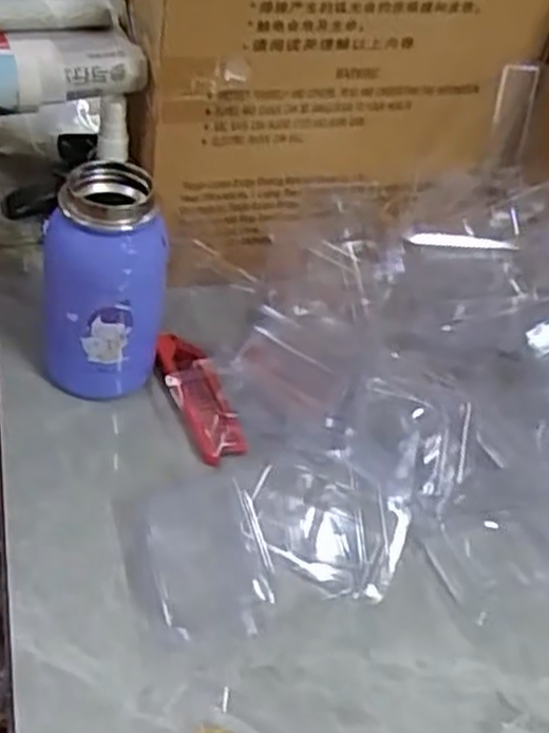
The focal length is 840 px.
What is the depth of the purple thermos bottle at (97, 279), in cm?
52.6
